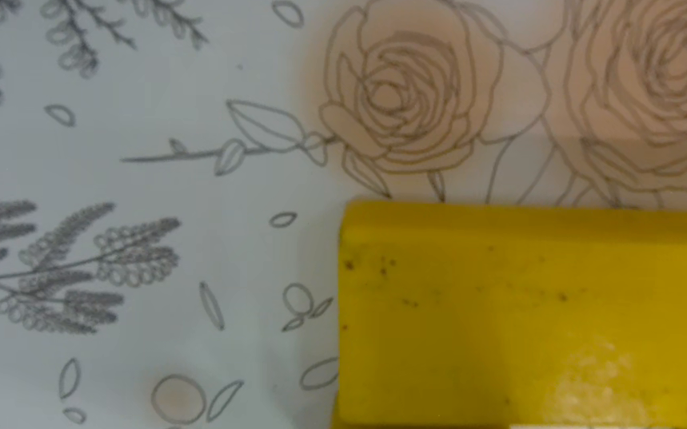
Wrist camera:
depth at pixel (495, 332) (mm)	76
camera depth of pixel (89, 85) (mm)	85
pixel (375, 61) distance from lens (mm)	81
